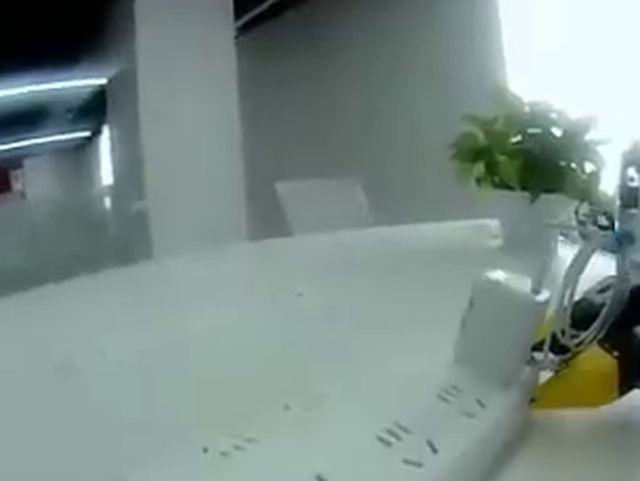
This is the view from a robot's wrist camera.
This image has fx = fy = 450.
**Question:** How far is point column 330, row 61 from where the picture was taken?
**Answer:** 3.15 metres from the camera.

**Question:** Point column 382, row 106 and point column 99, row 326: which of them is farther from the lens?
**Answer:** That's point column 382, row 106.

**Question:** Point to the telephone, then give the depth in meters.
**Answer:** I can't see the telephone here.

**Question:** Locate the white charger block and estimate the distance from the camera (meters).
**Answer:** column 496, row 324, 0.20 metres

